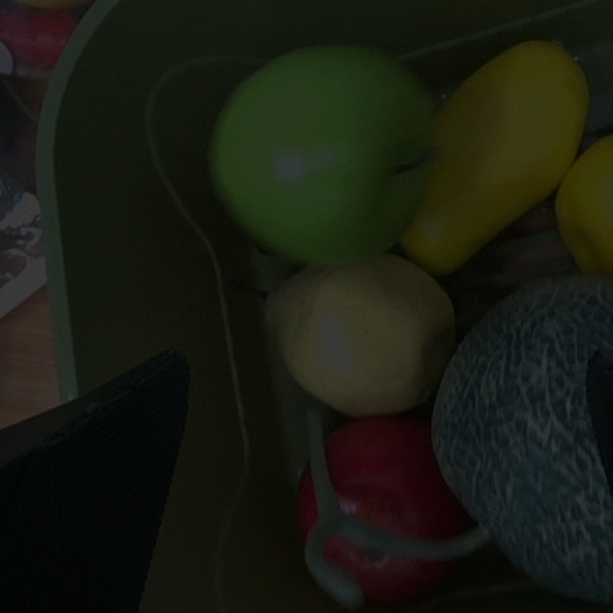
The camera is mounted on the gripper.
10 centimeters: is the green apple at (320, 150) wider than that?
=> no
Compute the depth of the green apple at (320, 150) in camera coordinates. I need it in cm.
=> 20.7 centimeters
